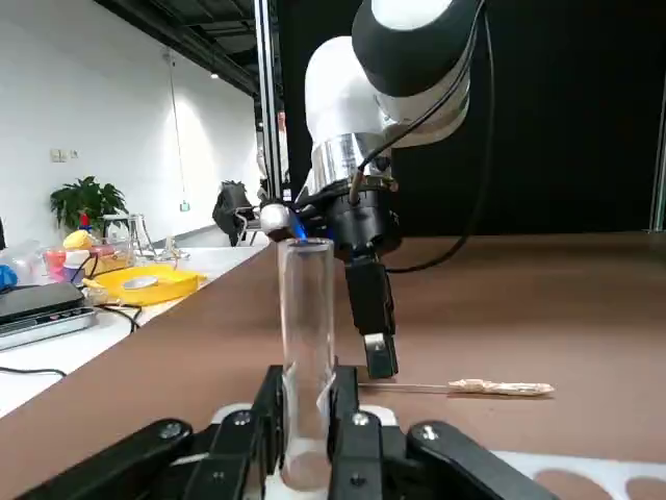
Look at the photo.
Is the point at 502,389 more in the foreground than point 442,360? Answer yes or no. yes
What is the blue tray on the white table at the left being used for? The tray there is yellow, not blue; its use isn't clear.
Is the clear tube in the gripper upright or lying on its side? Upright.
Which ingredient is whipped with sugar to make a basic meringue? Egg whites.
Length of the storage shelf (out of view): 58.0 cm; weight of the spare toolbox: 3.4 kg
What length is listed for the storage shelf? 58.0 cm.
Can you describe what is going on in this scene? A black gripper in the foreground holds a clear tube over a brown work surface, with a white and black robot arm behind it. A thin stick with a pale, thicker end lies on the surface. To the left, a white table holds assorted items, with a leafy plant and a white wall beyond.
